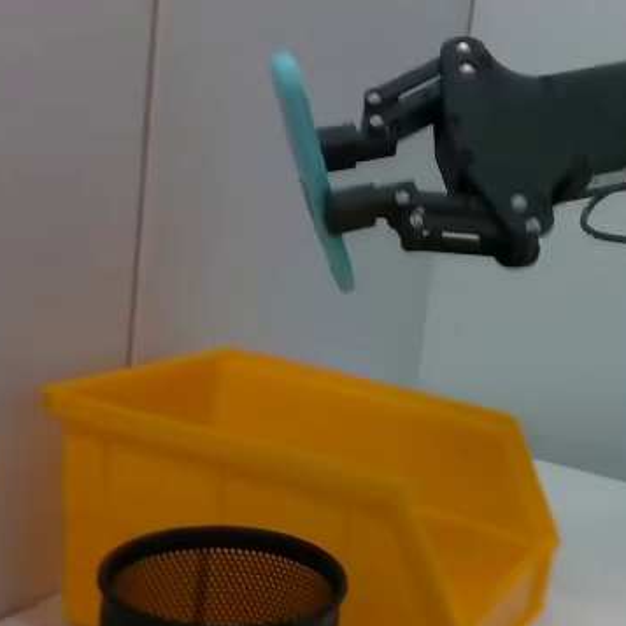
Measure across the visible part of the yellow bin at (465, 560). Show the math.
Real size ≈ 23.8 cm
Opposite edges: (63, 479), (542, 595)
Size in the image = √((542 - 63)² + (595 - 479)²) = 493 px
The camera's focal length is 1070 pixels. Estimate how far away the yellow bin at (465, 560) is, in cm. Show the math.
Depth = focal length × real size / size in the image = 1070 × 23.8 / 493 = 51.7 cm
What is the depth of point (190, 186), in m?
0.587
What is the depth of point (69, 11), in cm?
47.9
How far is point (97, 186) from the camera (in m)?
0.520
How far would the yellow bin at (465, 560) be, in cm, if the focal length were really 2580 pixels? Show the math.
Depth = focal length × real size / size in the image = 2580 × 23.8 / 493 = 124.6 cm
